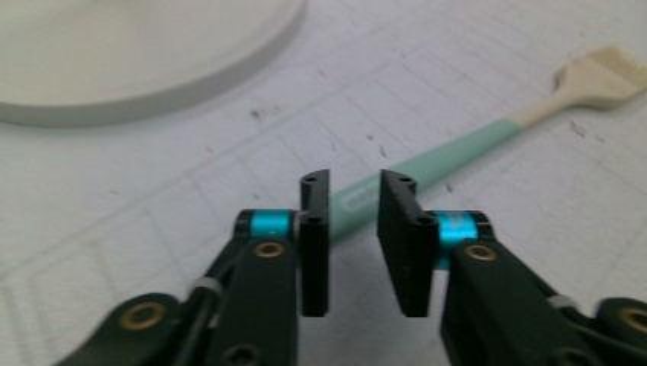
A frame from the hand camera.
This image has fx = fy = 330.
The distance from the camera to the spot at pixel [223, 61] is 15.8 centimetres.
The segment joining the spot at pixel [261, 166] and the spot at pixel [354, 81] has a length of 6.8 centimetres.
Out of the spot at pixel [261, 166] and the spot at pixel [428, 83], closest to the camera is the spot at pixel [261, 166].
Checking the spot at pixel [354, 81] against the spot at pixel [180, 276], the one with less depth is the spot at pixel [180, 276].
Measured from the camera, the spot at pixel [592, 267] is 11.5 centimetres away.
